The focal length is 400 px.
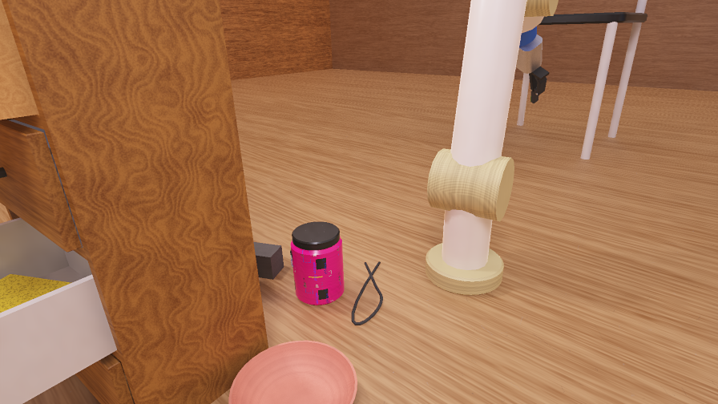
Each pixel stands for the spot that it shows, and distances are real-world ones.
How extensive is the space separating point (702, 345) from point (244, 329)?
0.65 meters

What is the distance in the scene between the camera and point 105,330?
40.2 cm

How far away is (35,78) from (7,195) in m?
0.21

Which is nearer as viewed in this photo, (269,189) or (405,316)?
(405,316)

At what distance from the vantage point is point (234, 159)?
45.6 cm

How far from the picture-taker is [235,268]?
1.619 ft

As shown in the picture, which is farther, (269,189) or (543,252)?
(269,189)

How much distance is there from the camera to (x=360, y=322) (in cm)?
63.7

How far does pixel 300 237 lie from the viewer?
654mm

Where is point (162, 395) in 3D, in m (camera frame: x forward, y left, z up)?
(0.449, 0.219, -0.215)

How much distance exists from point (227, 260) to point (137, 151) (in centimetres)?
16.7

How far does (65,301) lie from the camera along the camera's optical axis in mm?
367

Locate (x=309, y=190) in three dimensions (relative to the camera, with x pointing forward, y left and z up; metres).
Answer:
(1.184, 0.144, 0.034)

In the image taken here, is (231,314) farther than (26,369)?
Yes

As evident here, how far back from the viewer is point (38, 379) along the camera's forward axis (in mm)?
364

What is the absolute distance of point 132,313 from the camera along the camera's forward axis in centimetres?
40.0

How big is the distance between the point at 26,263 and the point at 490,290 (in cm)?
68.7

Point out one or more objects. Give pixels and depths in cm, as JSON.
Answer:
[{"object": "jar", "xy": [317, 263], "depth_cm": 64.8}]
